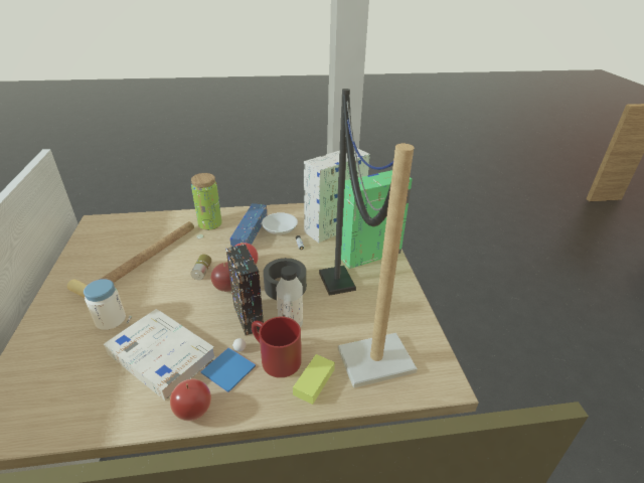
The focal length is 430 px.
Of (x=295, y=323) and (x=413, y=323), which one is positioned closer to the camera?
(x=295, y=323)

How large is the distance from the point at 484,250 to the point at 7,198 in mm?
2025

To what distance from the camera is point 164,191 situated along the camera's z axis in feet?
8.869

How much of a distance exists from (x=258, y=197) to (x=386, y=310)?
6.643 feet

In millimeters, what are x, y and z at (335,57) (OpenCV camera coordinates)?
(75, -1019, 2378)

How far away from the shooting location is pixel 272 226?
1.210 metres

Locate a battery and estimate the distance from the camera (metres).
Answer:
(201,267), 1.015 metres

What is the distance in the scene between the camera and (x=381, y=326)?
76.1 centimetres

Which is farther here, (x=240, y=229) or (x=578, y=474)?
(x=578, y=474)

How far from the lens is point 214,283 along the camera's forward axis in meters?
0.960

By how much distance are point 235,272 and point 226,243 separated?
1.197ft

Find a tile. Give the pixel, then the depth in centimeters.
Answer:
(227,369), 80.5 centimeters

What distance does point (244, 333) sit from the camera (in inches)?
34.90

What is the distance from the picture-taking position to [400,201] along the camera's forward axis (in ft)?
2.019

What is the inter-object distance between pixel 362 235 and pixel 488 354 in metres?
0.966

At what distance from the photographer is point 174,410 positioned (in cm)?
69.6

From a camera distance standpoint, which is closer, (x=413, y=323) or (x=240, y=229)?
(x=413, y=323)

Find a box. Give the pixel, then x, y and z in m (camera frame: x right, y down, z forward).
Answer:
[245, 287], at (-0.146, 0.087, 0.811)

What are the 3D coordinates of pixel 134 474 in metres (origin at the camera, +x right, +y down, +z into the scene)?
(-0.195, 0.242, 0.445)

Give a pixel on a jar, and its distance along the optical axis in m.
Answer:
[104, 304], 0.846 m

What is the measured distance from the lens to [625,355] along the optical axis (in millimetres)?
1681
